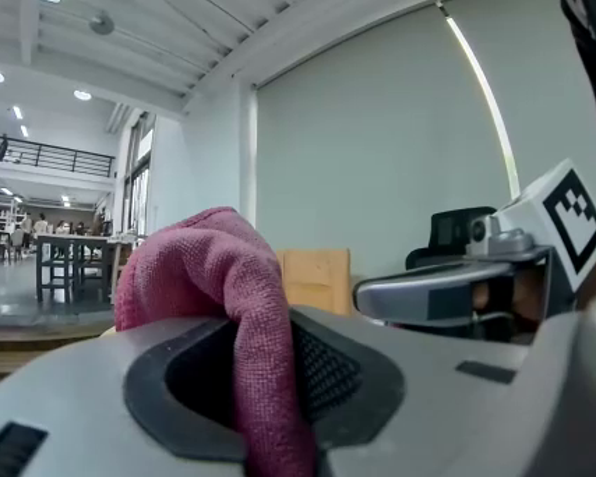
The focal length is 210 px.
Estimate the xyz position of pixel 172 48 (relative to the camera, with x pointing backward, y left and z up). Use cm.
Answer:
(-127.6, 115.9, 183.5)

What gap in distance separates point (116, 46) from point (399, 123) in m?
2.603

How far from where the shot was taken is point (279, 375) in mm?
78

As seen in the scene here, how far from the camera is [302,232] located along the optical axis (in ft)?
5.128

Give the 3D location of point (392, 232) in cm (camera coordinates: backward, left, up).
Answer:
(-125.0, -56.5, 2.5)

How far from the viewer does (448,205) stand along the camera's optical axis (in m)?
1.084

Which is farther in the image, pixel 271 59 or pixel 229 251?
pixel 271 59

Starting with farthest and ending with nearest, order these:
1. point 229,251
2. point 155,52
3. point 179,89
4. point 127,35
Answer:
point 179,89 > point 155,52 > point 127,35 > point 229,251

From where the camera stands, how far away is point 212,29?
1.201 meters

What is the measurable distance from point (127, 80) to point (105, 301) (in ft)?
8.751

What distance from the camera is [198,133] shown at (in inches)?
78.88

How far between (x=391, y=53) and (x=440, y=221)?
1229mm

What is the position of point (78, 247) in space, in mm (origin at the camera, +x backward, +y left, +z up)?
(-1637, 2441, -233)

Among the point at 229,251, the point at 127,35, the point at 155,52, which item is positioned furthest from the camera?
the point at 155,52

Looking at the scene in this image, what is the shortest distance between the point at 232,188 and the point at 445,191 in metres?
1.526

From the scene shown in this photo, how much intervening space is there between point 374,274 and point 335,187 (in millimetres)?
609

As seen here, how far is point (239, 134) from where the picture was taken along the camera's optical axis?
5.341 ft

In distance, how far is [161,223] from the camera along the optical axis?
8.318 feet

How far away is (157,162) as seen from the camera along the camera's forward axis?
2712 millimetres

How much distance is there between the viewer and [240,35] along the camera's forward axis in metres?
1.341

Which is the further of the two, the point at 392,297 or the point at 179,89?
the point at 179,89

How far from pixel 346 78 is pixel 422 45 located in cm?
59.2
